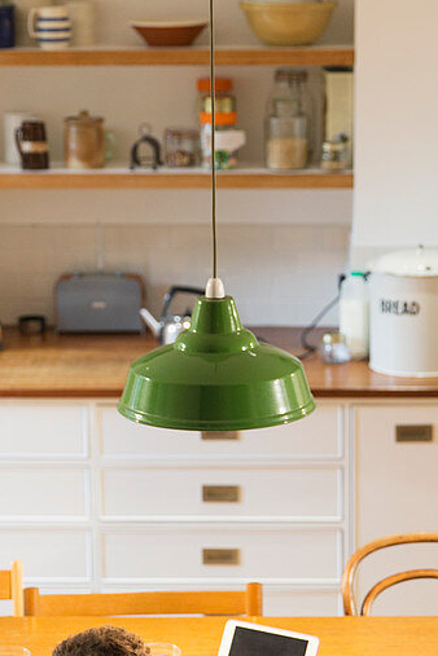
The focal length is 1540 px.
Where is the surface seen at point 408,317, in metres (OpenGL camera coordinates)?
(0.57, 0.03, -4.57)

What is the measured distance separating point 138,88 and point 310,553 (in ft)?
5.51

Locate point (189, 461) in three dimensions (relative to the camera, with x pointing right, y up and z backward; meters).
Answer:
(-0.09, -0.40, -4.60)

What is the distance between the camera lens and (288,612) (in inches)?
183

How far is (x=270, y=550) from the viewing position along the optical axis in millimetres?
4625

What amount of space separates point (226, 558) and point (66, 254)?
4.14 feet

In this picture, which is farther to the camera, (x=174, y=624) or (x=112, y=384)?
(x=112, y=384)

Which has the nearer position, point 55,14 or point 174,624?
point 174,624

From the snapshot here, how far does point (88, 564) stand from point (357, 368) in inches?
40.3

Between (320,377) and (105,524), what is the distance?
2.59ft

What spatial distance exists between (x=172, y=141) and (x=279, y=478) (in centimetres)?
117

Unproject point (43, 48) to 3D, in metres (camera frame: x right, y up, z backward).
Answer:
(-0.55, 0.88, -4.89)

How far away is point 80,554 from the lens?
15.3ft

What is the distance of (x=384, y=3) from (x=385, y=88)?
25 cm

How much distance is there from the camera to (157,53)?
477cm

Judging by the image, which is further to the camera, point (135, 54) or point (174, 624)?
point (135, 54)

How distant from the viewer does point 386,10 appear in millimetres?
4720

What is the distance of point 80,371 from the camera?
470cm

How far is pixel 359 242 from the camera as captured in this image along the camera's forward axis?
4842 mm

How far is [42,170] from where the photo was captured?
4966 mm

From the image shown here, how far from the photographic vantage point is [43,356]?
16.1 feet
